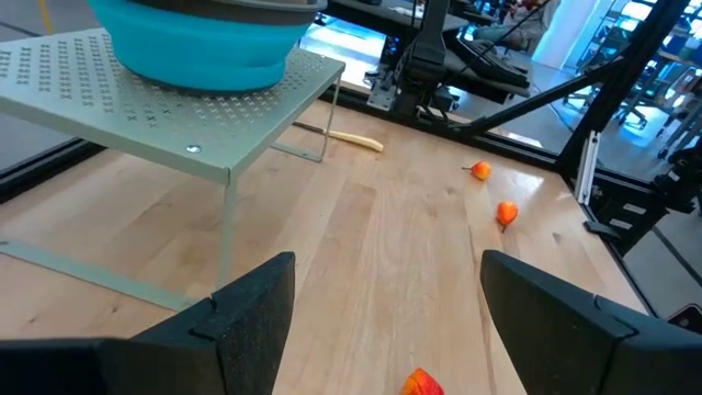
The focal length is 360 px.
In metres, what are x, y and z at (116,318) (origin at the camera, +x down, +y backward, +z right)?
(0.093, -0.278, -0.188)

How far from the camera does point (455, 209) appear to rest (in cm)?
53.9

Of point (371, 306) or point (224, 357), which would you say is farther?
point (371, 306)

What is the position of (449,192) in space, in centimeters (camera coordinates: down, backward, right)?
(-1.4, -57.5, 15.4)

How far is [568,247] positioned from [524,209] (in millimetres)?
92

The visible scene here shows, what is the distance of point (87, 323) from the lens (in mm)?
271

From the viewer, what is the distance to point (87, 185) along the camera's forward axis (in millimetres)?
388

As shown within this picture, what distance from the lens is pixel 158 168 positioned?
44.4cm

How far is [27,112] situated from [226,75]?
125 millimetres

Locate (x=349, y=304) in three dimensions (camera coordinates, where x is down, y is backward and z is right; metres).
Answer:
(0.101, -0.347, -0.004)

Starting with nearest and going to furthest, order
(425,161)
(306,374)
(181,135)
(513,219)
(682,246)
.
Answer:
(181,135) → (306,374) → (513,219) → (425,161) → (682,246)

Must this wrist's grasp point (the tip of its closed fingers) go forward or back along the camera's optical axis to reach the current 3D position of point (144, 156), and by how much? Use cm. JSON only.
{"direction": "forward", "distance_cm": 11.0}

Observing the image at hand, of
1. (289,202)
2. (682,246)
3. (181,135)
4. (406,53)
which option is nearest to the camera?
(181,135)

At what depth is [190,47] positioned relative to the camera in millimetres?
242

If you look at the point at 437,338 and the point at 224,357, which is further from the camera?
the point at 437,338

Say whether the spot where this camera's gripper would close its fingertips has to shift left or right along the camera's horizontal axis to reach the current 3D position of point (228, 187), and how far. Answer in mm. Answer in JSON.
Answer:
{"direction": "left", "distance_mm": 88}

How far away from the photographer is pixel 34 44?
0.949ft

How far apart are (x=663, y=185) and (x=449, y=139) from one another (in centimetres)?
47.3

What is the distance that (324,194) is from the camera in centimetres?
48.6

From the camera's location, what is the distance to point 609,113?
2.233ft

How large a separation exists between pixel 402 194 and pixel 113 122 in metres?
0.385

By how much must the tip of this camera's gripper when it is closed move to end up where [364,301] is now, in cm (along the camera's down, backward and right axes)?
(8.1, -24.6, 0.1)

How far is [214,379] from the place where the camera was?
5.8cm

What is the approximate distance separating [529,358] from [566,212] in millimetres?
638

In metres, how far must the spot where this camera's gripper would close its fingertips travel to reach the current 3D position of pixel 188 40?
0.217

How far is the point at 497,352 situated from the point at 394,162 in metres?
0.351

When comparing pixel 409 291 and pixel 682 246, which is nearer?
pixel 409 291
